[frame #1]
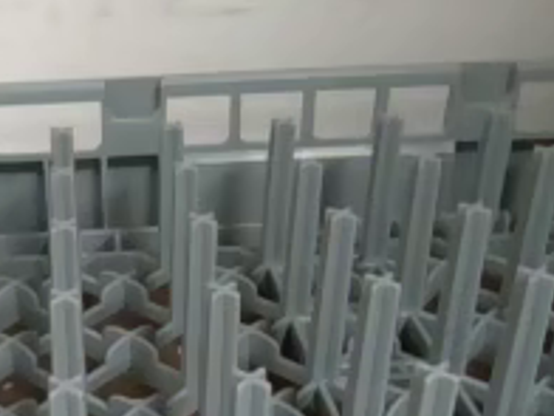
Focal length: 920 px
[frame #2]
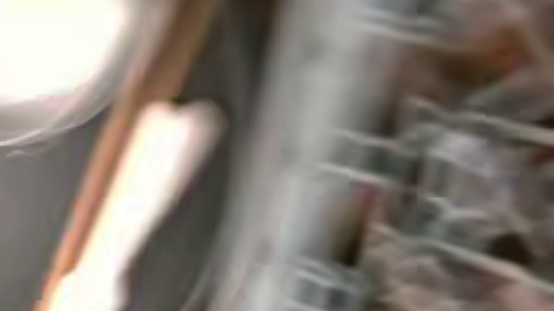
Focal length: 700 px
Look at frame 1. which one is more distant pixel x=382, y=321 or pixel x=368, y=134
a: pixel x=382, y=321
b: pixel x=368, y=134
b
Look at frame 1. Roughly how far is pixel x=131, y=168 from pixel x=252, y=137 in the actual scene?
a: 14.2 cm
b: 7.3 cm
b
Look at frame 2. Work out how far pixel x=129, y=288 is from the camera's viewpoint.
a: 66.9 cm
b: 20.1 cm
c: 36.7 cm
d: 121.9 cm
c
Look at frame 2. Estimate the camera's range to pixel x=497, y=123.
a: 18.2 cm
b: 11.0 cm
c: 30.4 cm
c
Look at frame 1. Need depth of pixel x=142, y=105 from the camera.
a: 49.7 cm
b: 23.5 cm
a
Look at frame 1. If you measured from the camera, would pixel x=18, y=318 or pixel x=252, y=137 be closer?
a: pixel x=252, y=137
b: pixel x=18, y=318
b
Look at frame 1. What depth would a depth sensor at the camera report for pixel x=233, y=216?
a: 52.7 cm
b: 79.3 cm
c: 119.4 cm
a
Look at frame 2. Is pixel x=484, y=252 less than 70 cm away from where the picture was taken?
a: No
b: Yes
b
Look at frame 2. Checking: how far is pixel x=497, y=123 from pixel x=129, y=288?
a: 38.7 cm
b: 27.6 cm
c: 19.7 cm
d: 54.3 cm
c
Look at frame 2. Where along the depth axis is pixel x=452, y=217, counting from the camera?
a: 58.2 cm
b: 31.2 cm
b
